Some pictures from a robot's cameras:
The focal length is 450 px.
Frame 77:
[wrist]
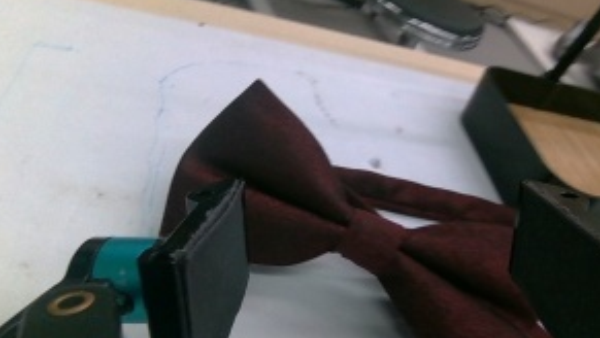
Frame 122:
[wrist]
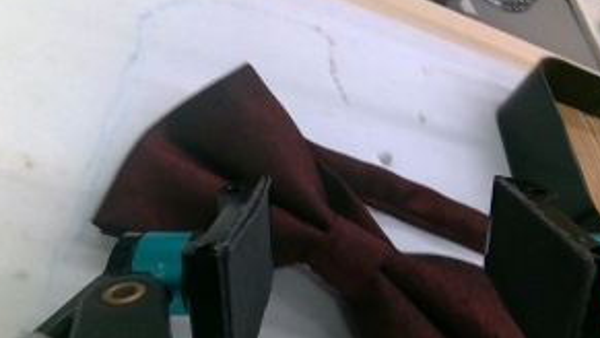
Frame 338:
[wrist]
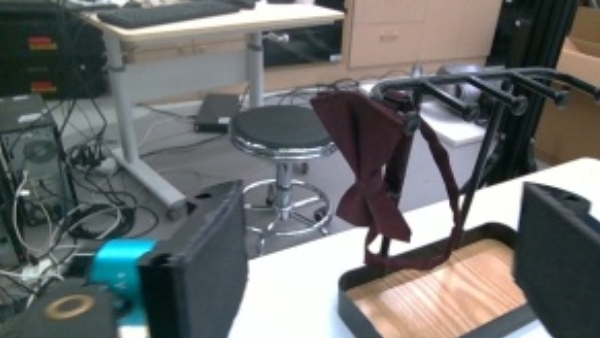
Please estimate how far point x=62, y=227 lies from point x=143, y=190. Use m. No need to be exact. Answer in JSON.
{"value_m": 0.32}
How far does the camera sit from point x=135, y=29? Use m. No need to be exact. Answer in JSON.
{"value_m": 1.25}
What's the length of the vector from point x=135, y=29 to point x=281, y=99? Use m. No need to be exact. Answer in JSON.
{"value_m": 1.48}
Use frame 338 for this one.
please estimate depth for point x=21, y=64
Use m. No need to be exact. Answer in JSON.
{"value_m": 2.38}
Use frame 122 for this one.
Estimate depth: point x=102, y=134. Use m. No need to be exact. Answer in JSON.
{"value_m": 0.13}
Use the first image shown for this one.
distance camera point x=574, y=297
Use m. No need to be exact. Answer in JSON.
{"value_m": 0.07}
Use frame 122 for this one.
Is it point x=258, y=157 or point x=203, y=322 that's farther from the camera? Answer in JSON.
{"value": "point x=258, y=157"}
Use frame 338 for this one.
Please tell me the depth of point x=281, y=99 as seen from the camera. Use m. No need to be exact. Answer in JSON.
{"value_m": 2.69}
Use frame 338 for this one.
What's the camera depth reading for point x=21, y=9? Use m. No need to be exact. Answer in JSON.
{"value_m": 2.28}
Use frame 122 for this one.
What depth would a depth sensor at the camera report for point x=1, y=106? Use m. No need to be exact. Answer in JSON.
{"value_m": 0.13}
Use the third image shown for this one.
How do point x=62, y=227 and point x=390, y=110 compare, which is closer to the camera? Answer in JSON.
{"value": "point x=390, y=110"}
